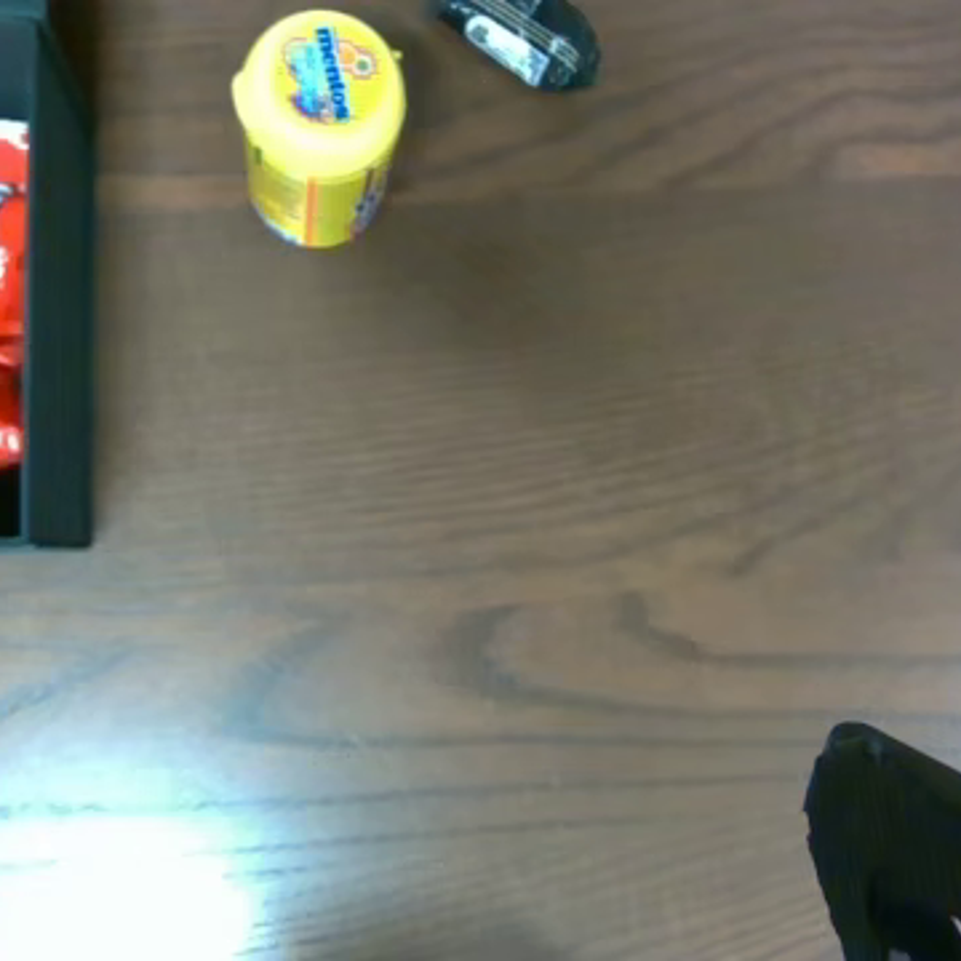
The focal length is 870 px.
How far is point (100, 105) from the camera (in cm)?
37.1
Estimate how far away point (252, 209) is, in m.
0.374
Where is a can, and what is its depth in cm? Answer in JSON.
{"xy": [318, 84], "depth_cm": 28.6}
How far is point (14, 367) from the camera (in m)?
0.326
